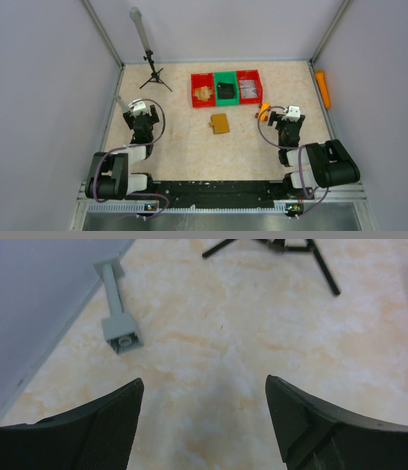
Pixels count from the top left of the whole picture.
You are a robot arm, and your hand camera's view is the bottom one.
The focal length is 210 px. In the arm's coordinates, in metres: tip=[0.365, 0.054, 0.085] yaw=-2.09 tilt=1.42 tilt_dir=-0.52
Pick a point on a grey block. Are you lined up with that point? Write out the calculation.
Grey block: pixel (118, 320)
Where the gripper would land if lowered straight down: (209, 408)
Offset right in the image ≈ -0.095 m
Offset up in the image ≈ 0.083 m
Image right, in the arm's axes = (cos(yaw), sin(yaw)) = (cos(-2.09), sin(-2.09)) = (-0.496, -0.868)
Image up, in the arm's axes = (-sin(yaw), cos(yaw)) = (0.868, -0.496)
Move = offset right × image right + offset up × image up = -0.095 × (-0.496, -0.868) + 0.083 × (0.868, -0.496) = (0.119, 0.041) m
Goal = tip + move = (0.365, 0.054) + (0.119, 0.041) = (0.484, 0.095) m
Length of the move = √(0.119² + 0.041²) = 0.126 m
Lined up (within 0.02 m)? 0.126 ≥ 0.02, so no
